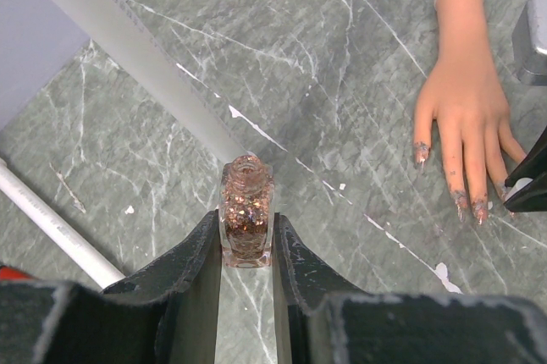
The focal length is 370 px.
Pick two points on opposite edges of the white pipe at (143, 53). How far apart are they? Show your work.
Real span: about 2.4 cm
Opposite edges: (127, 71), (156, 41)
Span in pixels = sqrt((156 - 127)^2 + (71 - 41)^2) = 42 px
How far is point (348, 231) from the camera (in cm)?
38.0
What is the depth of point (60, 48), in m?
0.543
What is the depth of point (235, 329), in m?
0.378
